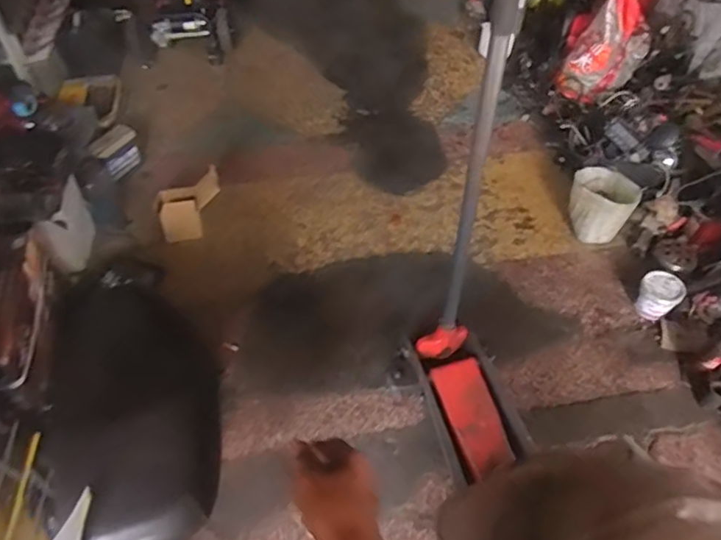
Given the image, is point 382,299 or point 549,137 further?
point 549,137

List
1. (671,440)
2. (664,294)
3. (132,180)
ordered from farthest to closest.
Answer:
(132,180) → (664,294) → (671,440)

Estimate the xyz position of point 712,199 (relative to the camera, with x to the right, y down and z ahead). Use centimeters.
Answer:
(111.4, -22.3, 174.2)

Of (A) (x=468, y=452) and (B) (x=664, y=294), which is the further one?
(B) (x=664, y=294)

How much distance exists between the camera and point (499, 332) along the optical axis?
5.713 feet

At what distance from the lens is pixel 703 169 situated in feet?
5.962

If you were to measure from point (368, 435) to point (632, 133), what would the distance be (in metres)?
1.315

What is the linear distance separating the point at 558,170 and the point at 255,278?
4.138ft

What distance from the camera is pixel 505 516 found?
2.567 ft

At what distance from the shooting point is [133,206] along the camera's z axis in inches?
83.40

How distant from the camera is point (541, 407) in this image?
1482mm

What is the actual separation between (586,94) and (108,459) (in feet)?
6.806

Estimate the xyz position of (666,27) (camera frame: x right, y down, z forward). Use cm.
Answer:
(115.9, -91.7, 207.8)

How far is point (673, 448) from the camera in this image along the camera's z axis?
1418 millimetres

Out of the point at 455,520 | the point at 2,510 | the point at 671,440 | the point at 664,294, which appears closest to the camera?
the point at 455,520

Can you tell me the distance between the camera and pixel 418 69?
8.415 ft

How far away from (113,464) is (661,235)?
1.720m

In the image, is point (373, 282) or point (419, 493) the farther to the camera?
point (373, 282)

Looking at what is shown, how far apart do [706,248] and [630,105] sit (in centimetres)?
55.5

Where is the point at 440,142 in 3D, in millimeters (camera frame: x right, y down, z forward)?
(309, -494, 2113)

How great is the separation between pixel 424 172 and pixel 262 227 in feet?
2.091

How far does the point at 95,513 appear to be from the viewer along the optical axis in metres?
0.935

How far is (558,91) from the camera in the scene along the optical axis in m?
2.236
